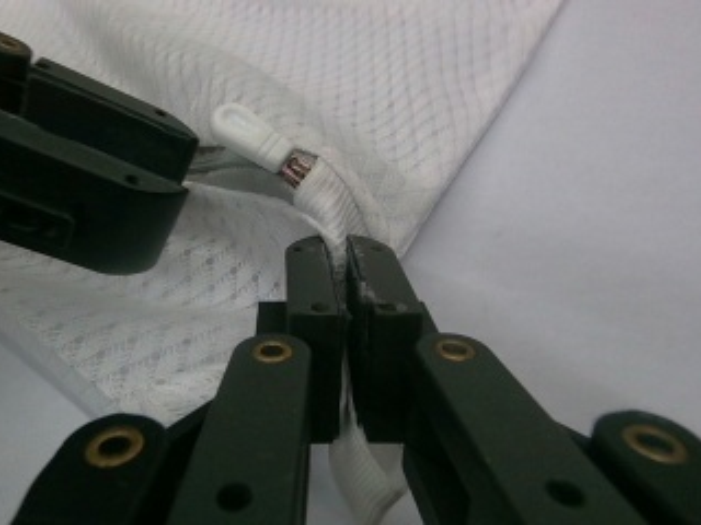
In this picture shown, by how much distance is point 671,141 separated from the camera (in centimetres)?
15.8

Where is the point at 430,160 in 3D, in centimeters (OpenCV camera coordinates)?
(2.4, -3.1, 14.8)

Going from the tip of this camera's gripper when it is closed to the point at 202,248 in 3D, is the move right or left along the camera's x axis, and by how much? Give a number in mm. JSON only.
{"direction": "left", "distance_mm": 42}

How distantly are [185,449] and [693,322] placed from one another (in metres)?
0.122

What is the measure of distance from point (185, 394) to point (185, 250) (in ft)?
0.149

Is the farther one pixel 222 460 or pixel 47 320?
pixel 47 320

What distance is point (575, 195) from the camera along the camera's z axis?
0.146m

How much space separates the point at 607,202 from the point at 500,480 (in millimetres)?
118

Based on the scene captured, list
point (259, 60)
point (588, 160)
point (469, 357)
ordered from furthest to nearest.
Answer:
point (259, 60) > point (588, 160) > point (469, 357)

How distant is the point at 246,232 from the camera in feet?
0.440

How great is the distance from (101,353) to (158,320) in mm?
17

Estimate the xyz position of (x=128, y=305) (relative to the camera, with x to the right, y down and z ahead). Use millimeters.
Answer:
(-64, 12, 132)

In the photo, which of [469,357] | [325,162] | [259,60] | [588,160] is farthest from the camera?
[259,60]

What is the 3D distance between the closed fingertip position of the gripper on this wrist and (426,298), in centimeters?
2.6

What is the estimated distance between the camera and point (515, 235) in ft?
0.456

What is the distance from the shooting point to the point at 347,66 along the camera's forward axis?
0.187 m

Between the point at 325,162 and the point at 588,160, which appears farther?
the point at 588,160

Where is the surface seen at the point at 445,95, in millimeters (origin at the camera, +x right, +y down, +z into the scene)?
(33, -60, 173)

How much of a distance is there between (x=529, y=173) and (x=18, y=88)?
0.479 ft

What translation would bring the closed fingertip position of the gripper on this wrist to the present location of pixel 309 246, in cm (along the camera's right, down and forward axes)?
(-0.8, -1.2, -0.3)

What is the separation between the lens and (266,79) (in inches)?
6.32

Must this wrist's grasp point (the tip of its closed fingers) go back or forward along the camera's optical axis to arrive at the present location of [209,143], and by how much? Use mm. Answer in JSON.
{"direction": "forward", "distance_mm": 29}

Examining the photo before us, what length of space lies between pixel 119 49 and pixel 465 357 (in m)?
0.184

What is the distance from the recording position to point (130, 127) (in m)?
0.111

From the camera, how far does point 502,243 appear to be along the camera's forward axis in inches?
5.41

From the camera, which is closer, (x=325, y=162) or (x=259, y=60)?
(x=325, y=162)

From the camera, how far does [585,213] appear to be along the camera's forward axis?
0.143m
